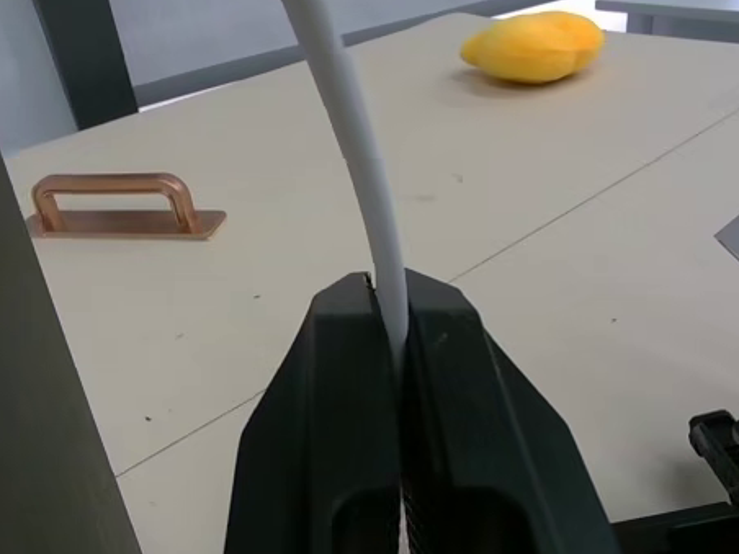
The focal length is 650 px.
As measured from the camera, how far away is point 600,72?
1.752 ft

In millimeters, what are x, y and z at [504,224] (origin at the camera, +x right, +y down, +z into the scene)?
(70, -28, 345)

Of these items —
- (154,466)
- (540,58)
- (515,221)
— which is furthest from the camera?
(540,58)

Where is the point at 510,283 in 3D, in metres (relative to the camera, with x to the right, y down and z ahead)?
(0.063, 0.003, 0.300)

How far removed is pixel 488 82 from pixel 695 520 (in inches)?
17.54

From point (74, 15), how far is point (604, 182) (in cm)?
56.5

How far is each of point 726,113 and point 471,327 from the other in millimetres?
450

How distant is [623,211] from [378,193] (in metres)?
0.309

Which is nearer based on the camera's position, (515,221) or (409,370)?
(409,370)

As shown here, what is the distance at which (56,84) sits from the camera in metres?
0.684

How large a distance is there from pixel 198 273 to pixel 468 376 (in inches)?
11.02

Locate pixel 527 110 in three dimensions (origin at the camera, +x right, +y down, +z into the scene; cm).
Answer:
(11.5, -12.3, 47.8)

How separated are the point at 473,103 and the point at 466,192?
0.487ft

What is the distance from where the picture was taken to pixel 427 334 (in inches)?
2.85

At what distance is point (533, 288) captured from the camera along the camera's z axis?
29.5 centimetres

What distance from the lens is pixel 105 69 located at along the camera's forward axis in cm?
68.3

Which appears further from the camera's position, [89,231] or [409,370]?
[89,231]

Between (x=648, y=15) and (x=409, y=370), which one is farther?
(x=648, y=15)

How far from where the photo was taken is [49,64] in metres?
0.674

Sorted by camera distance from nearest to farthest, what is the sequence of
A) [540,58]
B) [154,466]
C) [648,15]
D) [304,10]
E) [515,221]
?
1. [304,10]
2. [154,466]
3. [515,221]
4. [540,58]
5. [648,15]

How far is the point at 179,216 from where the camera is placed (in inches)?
14.06

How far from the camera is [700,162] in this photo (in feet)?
1.263

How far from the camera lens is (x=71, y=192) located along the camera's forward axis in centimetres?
36.6
